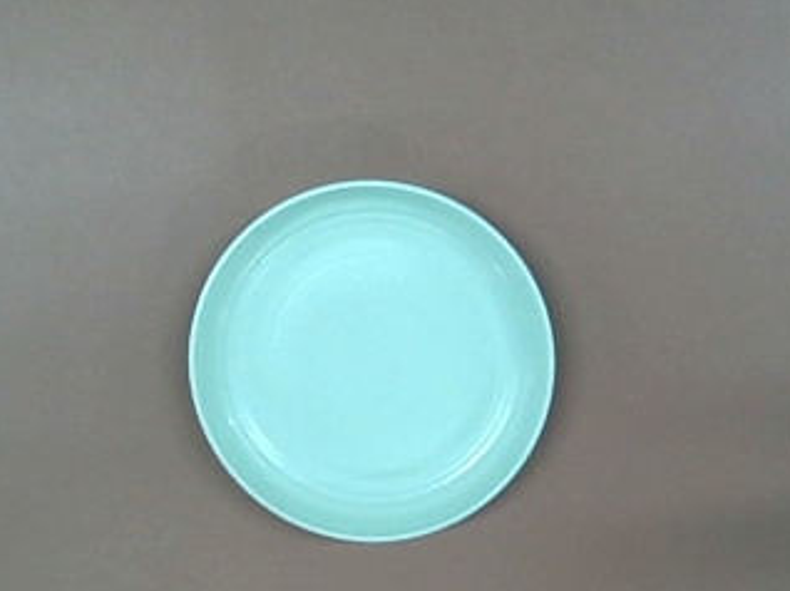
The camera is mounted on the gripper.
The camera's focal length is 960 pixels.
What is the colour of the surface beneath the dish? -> Greyish brown
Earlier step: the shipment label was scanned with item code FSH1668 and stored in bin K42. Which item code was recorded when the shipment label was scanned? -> The recorded item code was FSH1668.
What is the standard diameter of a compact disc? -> 12 centimetres
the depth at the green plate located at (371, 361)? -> about 54.4 centimeters
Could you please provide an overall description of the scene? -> A single round plate with a raised rim rests on a plain, flat surface. The plate is empty, and no other objects are visible around it.
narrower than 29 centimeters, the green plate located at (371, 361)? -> yes
